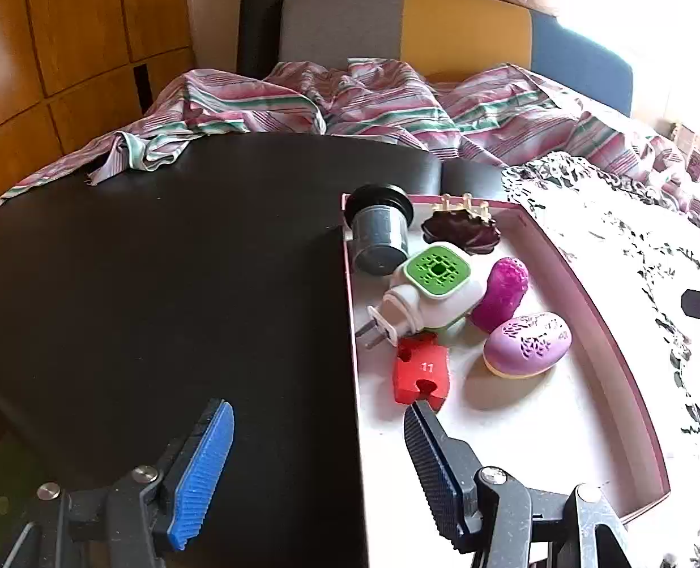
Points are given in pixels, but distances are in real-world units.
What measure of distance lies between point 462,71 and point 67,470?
109.5 cm

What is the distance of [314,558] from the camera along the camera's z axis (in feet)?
0.421

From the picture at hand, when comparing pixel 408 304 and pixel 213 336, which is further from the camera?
pixel 213 336

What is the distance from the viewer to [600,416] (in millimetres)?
180

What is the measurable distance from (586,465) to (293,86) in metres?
0.945

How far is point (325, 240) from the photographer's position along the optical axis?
1.033 feet

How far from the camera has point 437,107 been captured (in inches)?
25.02

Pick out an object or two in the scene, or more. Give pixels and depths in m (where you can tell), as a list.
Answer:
- worktop (150, 286): 0.265 m
- pink-rimmed tray (620, 371)

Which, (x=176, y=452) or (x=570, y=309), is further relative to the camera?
(x=570, y=309)

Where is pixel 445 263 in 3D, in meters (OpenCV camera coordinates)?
(0.061, -0.013, 0.217)

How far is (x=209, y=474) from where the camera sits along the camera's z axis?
83 mm

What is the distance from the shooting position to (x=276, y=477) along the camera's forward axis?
0.525 feet

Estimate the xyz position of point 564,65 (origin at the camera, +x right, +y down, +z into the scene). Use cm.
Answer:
(62.9, -63.9, 71.1)

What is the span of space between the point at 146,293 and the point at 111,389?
9.5cm

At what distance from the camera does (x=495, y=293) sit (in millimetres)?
227

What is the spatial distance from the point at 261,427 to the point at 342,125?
61.5 centimetres

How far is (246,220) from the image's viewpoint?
13.40 inches
